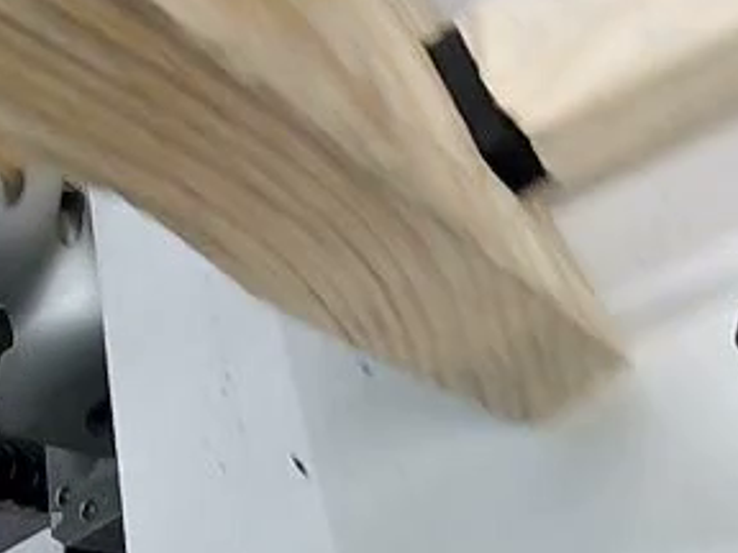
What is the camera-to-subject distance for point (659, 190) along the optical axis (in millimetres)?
152

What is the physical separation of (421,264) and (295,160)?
0.088 ft

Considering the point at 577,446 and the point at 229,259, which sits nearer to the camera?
the point at 229,259

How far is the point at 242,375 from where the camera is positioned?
0.20 metres

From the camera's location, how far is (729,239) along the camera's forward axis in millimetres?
142

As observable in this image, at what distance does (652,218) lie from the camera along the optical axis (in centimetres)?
15.1

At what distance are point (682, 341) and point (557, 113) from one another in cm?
4.7

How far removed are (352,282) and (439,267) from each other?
1.3cm

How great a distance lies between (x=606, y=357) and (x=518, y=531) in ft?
0.12

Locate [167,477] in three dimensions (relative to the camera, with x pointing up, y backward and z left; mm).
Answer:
(-50, -194, 50)

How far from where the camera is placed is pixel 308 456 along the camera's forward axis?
0.571ft

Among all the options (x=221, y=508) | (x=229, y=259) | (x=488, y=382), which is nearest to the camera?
(x=229, y=259)

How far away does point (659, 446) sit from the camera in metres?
0.14

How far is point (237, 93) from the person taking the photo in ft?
0.28

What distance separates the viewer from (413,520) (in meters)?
0.15

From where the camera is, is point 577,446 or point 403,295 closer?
point 403,295

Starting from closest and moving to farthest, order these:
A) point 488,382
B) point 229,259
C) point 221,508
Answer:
point 229,259
point 488,382
point 221,508

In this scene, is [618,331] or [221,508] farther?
[221,508]

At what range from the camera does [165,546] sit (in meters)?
0.19

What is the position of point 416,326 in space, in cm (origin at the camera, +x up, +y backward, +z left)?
(-0.8, -12.2, -0.7)

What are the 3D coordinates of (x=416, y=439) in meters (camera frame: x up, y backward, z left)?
(-0.034, -0.161, -0.010)
